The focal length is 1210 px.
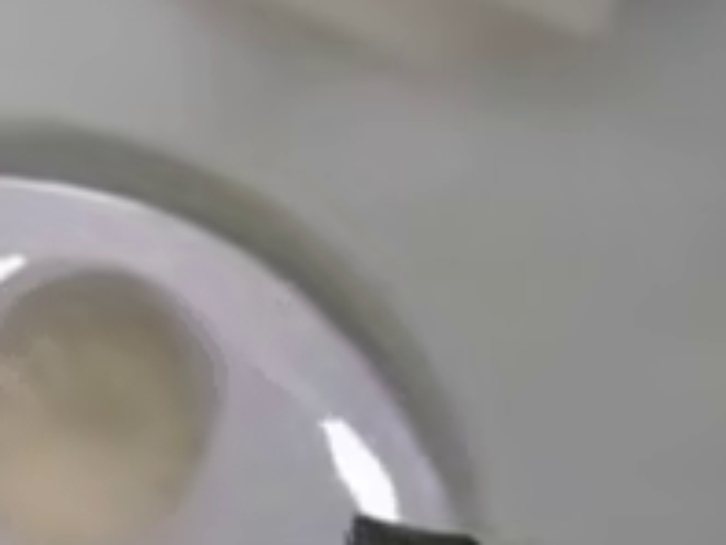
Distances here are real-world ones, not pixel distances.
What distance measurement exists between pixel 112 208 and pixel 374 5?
122 millimetres

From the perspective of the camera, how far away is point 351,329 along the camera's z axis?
408 millimetres

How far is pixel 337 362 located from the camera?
1.248 ft

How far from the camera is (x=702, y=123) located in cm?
45.6

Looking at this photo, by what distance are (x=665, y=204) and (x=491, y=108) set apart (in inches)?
2.71

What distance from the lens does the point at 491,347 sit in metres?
0.42

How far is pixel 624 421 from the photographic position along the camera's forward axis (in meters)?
0.44

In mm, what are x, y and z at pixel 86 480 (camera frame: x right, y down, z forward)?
(-87, 66, 373)

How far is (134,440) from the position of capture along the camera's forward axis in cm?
37.7

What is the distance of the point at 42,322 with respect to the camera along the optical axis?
365 millimetres

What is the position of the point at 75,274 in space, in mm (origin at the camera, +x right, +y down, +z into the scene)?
(-88, 1, 363)

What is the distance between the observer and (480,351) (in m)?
0.42

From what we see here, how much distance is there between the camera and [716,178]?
456 millimetres

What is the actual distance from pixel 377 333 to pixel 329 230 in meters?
0.04

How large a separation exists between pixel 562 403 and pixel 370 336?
0.07m

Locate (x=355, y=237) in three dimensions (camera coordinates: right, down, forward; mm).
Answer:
(-5, -12, 412)

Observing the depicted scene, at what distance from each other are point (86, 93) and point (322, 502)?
0.499ft
